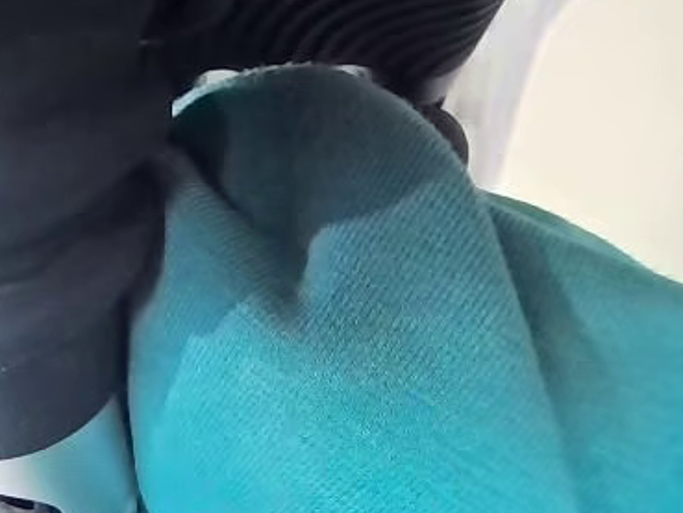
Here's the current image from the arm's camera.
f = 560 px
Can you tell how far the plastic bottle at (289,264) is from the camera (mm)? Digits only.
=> not visible
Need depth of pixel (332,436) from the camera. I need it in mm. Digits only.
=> 59
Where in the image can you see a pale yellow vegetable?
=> not in view
